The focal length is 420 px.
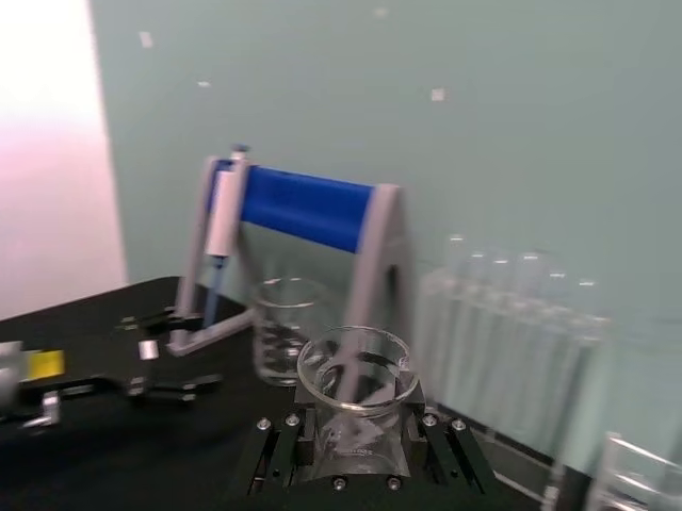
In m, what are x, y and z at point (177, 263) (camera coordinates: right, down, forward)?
(-0.339, 0.016, 0.882)

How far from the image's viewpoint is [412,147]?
0.465 m

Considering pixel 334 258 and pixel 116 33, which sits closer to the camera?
pixel 334 258

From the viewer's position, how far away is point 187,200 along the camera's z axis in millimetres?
796

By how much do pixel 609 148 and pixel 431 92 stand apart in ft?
0.580

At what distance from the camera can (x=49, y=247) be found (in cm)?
92.1

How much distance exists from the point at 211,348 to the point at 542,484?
441 mm

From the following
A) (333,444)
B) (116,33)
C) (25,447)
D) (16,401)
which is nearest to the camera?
(333,444)

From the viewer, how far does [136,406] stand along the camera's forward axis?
350mm

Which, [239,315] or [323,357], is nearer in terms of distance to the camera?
[323,357]

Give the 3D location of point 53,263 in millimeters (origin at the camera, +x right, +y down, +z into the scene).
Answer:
(-640, 17, 935)

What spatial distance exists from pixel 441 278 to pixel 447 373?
145 millimetres

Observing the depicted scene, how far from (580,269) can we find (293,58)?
0.424 m

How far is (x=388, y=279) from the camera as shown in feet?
1.485

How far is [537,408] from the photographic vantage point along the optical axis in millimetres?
436

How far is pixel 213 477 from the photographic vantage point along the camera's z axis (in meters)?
0.395

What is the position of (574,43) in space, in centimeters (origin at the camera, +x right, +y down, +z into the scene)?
(19.6, -17.7, 34.5)

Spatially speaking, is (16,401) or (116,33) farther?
(116,33)

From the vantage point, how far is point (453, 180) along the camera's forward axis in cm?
44.2

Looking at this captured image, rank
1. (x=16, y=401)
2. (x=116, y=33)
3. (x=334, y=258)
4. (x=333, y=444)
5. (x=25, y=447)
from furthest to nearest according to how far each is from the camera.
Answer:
(x=116, y=33) > (x=334, y=258) > (x=25, y=447) > (x=16, y=401) > (x=333, y=444)

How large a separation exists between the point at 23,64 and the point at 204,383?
2.684 ft

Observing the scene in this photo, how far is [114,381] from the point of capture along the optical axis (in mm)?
342

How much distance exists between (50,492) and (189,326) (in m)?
0.184
